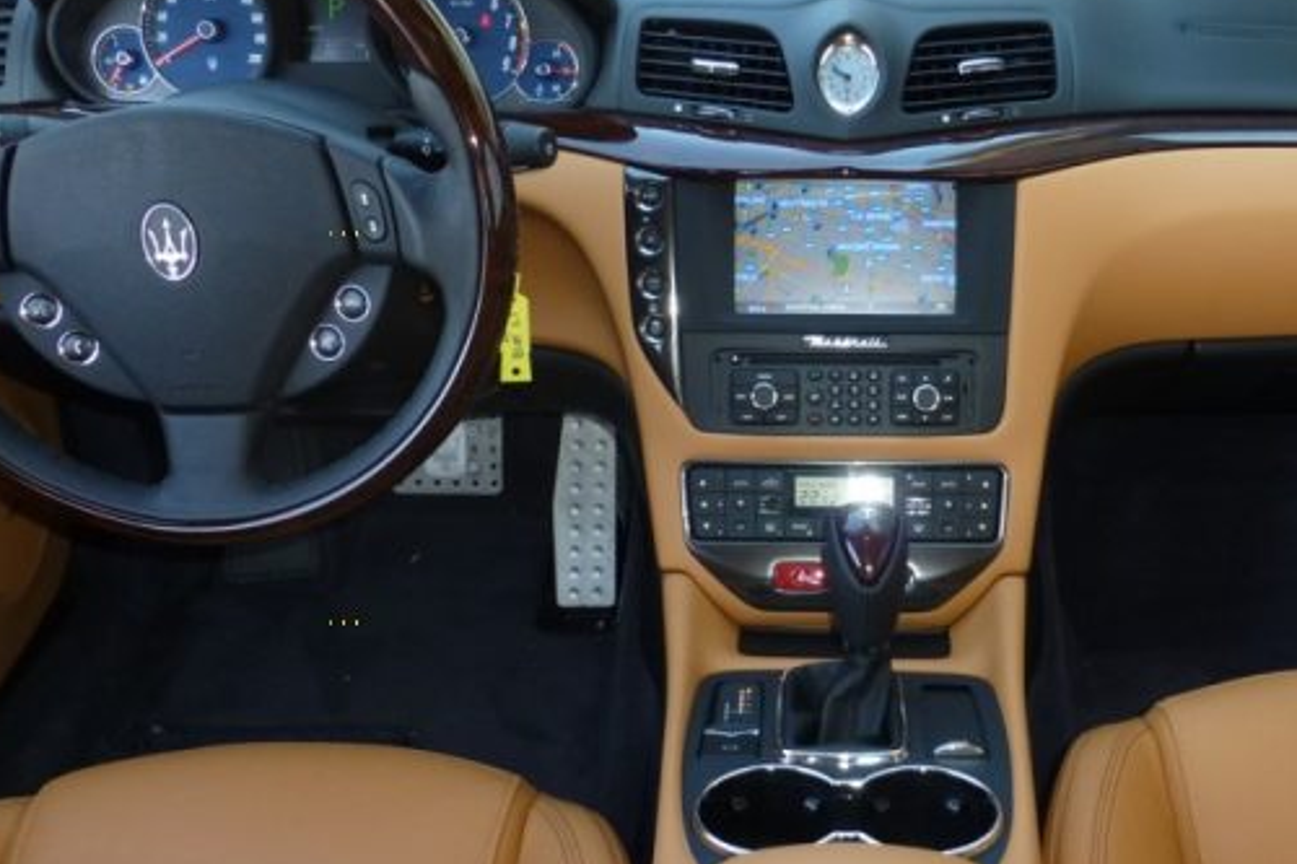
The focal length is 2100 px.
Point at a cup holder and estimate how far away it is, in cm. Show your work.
Position in the image: (849, 810)
Edges: (699, 808), (999, 810)
Apparent span = √((999 − 699)² + (810 − 808)²) = 300 px
Real span ≈ 19.1 cm
Distance from the camera = focal length × real span ÷ apparent span = 2100 × 19.1 ÷ 300 = 133.7 cm
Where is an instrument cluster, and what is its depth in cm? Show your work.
Position in the image: (299, 22)
Edges: (50, 16), (590, 32)
Apparent span = √((590 − 50)² + (32 − 16)²) = 540 px
Real span ≈ 34.9 cm
Distance from the camera = focal length × real span ÷ apparent span = 2100 × 34.9 ÷ 540 = 135.7 cm
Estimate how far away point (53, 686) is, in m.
1.707
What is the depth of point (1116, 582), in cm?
185.9
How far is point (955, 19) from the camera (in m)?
1.405
